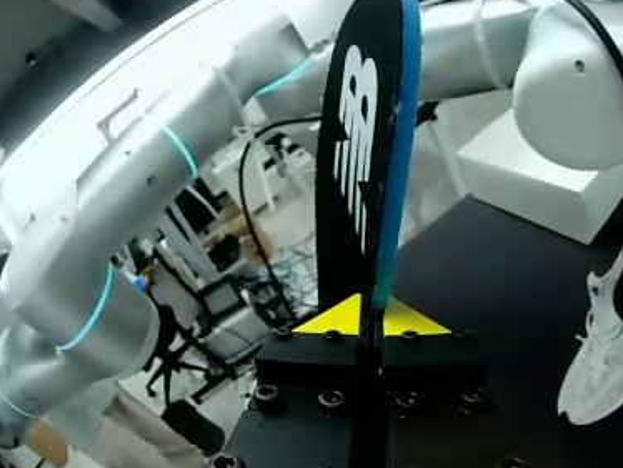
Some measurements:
What's the depth of the shoe at (603,353) in this frame?
a: 0.3 m b: 0.1 m c: 0.6 m d: 0.2 m
Answer:
a: 0.3 m
depth of point (197,285)
a: 1.1 m b: 2.2 m
Answer:
b: 2.2 m
How far does point (262,288) sit from the shoe at (603,353)?
a: 2.2 m b: 4.3 m
Answer:
a: 2.2 m
depth from camera for point (285,192)
a: 17.3 m b: 8.4 m c: 4.0 m
Answer:
c: 4.0 m
